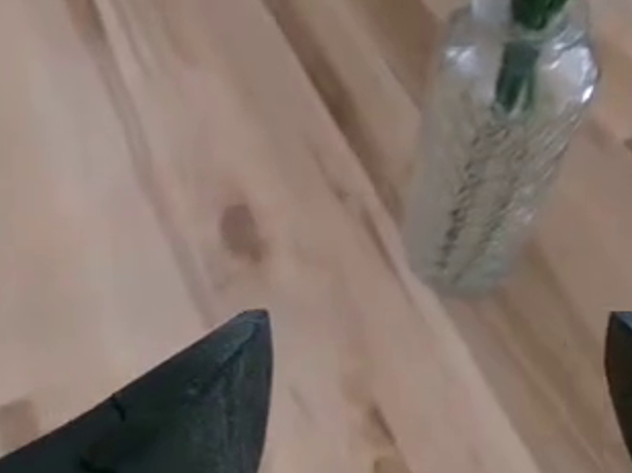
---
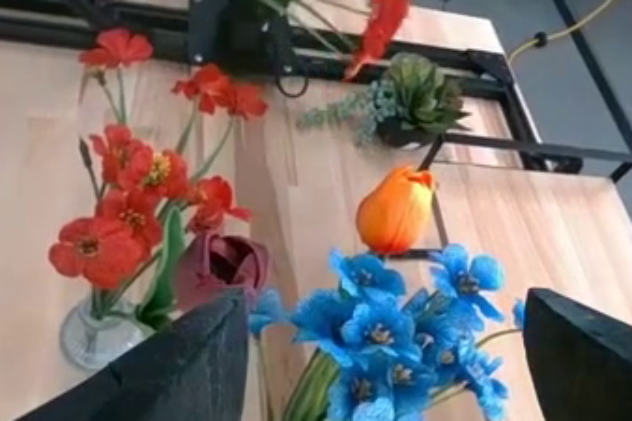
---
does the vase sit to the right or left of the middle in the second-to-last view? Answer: right
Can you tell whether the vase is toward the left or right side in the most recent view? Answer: left
